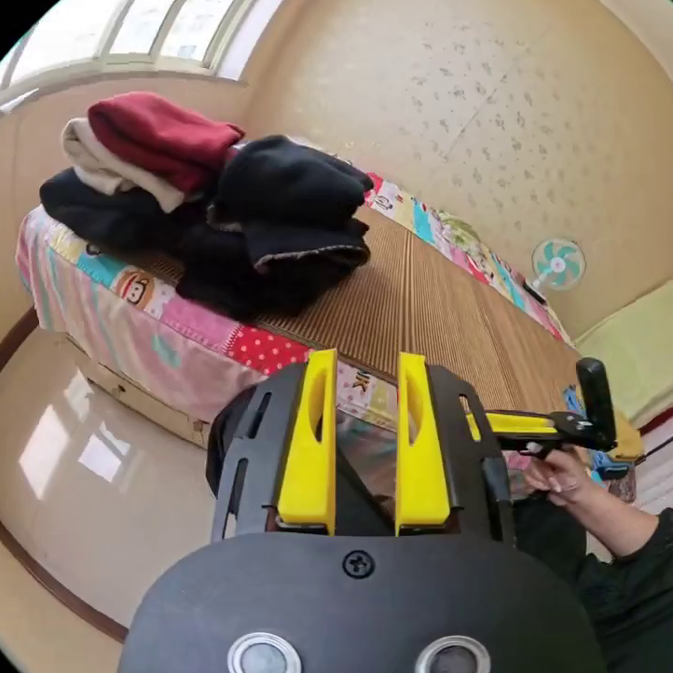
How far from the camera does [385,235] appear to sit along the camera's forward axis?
97.5 cm

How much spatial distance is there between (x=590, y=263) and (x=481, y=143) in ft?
4.606

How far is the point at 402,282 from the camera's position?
76.8cm

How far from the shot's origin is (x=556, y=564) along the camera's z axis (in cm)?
30.2

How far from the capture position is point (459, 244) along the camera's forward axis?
145.3 cm

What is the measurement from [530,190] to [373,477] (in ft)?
7.030

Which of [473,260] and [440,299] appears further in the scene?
[473,260]

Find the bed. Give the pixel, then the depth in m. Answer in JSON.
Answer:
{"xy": [199, 332], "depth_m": 0.386}

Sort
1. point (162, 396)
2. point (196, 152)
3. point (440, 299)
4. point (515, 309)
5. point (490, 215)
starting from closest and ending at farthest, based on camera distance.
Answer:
point (196, 152) < point (162, 396) < point (440, 299) < point (515, 309) < point (490, 215)

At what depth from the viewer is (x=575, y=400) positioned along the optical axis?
762mm

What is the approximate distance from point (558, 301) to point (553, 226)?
2.506ft

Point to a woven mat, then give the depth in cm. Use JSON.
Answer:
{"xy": [442, 295], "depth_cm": 84.7}

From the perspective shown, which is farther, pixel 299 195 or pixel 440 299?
pixel 440 299

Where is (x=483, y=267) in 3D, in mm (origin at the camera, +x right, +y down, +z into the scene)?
(865, -427, 1394)

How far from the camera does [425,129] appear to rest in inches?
56.60

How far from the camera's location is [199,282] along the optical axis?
390 mm

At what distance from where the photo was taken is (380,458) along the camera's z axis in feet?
1.588

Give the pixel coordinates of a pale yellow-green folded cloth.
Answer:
[666, 346]

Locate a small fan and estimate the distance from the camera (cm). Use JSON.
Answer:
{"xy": [558, 264], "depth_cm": 142.4}

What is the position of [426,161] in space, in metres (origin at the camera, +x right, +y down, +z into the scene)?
(0.597, -1.261, 1.581)

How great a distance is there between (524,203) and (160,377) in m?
2.307
